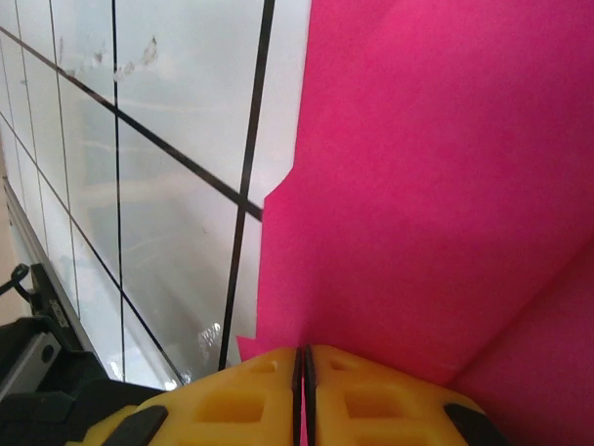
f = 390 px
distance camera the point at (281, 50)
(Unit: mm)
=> About 88 mm.
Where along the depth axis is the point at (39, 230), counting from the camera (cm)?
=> Roughly 39.7 cm.
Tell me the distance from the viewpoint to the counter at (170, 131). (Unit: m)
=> Approximately 0.136 m.
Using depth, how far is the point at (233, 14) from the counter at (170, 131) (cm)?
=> Looks like 5.2 cm.
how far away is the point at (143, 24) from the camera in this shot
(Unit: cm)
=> That's 13.7 cm.
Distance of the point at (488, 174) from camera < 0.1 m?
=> Yes.
